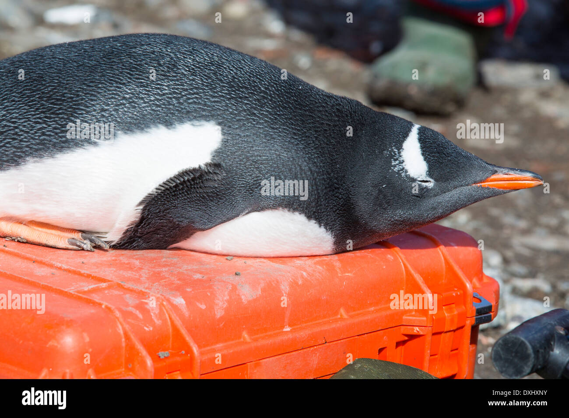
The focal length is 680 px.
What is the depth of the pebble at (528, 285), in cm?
285.9
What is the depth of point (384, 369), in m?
1.56
